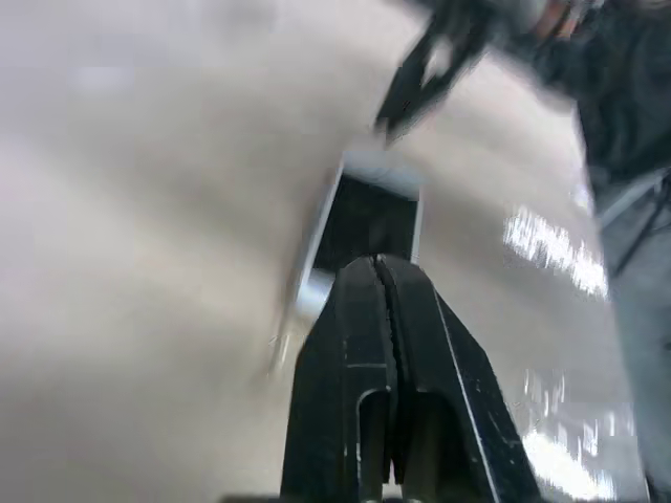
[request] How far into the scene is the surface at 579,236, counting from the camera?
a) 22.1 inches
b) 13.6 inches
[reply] b) 13.6 inches
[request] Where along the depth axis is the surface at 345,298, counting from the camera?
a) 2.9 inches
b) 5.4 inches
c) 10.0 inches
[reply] a) 2.9 inches
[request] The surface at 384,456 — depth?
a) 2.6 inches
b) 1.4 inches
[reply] a) 2.6 inches
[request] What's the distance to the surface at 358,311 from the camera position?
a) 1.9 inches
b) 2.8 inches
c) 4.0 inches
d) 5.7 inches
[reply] b) 2.8 inches
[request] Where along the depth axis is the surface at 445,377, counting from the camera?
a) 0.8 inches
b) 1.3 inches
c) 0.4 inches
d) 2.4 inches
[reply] d) 2.4 inches
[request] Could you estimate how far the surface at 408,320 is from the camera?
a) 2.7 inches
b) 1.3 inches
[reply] a) 2.7 inches
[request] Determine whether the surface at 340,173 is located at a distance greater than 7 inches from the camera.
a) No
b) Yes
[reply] b) Yes
